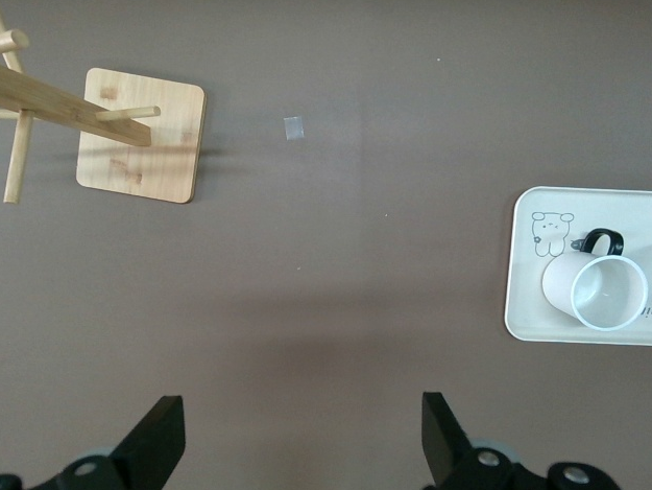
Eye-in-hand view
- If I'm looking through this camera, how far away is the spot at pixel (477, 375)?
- 58.4 cm, roughly.
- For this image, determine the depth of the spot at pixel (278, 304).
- Depth: 58.0 cm.
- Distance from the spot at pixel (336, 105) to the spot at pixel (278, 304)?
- I'd say 29.0 cm.
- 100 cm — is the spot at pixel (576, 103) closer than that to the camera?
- Yes
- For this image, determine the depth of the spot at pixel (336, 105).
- Approximately 55.4 cm.
